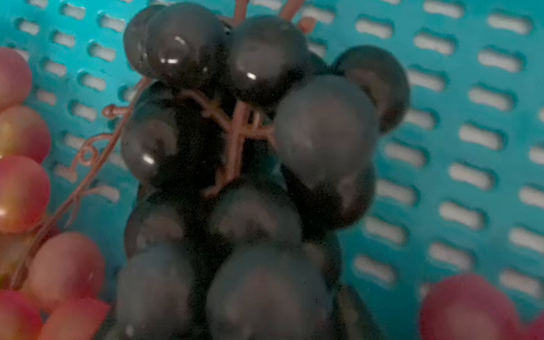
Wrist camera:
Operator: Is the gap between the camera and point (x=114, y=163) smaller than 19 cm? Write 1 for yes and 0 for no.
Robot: 1
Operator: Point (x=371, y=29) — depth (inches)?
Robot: 4.9 in.
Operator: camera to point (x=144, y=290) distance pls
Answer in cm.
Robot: 7.7 cm.
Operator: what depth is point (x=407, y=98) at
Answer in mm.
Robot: 89 mm.
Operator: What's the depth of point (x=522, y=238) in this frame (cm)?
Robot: 11.8 cm.
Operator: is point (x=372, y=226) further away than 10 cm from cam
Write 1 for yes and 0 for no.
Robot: 1
